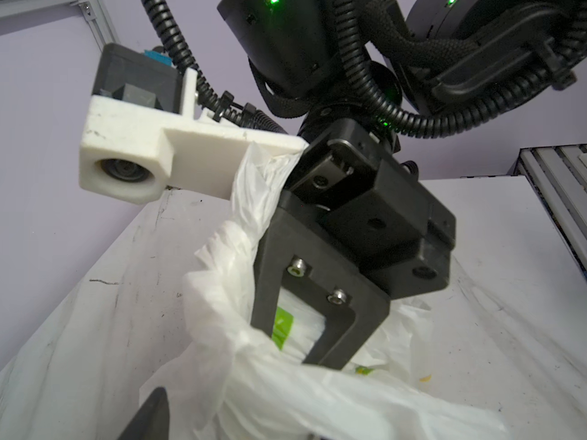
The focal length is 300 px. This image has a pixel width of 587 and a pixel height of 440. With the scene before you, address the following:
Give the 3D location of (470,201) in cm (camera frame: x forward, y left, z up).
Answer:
(50.6, -26.0, 2.4)

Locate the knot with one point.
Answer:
[246, 383]

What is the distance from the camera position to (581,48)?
135 millimetres

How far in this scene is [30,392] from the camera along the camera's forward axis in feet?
1.117

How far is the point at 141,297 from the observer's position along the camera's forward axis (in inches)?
17.50

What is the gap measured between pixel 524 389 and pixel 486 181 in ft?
1.064

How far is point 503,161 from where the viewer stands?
59.8cm

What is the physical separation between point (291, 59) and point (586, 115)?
59.7cm

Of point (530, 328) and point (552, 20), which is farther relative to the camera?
point (530, 328)

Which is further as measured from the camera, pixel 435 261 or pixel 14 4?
pixel 14 4

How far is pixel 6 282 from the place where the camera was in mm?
397

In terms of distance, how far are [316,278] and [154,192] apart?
7.3 centimetres

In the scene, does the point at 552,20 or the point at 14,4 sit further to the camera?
the point at 14,4

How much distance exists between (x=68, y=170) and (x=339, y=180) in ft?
1.882

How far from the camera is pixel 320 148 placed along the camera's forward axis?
0.119m

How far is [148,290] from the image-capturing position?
17.89 inches

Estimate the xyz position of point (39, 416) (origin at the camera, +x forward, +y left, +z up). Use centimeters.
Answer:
(31.6, 30.8, -22.4)

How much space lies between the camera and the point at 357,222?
12.1 cm
